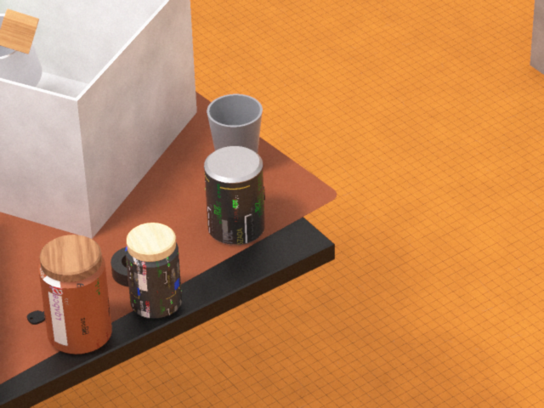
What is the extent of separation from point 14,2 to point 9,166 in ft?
1.121

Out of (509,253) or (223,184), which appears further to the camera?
(509,253)

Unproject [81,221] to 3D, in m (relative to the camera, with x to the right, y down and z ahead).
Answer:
(-0.245, 0.022, 2.479)

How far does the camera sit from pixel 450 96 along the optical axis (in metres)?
3.738

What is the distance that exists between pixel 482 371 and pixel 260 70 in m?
0.939

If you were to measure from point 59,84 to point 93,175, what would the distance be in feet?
1.127

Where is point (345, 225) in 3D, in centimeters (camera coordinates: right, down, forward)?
(13.1, 3.9, 344.2)

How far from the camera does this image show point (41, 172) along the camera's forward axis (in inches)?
96.72

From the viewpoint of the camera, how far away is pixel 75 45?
2.719 metres

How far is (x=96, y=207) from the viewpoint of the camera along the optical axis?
8.132ft

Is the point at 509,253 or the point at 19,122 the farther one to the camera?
the point at 509,253

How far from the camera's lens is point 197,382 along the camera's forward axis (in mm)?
3140

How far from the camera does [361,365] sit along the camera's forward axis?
3162 millimetres

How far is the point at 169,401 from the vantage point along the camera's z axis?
3.108 m

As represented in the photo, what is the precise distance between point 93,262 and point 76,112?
21.4 centimetres

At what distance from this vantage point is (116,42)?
268.2cm

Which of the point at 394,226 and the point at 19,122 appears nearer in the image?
the point at 19,122
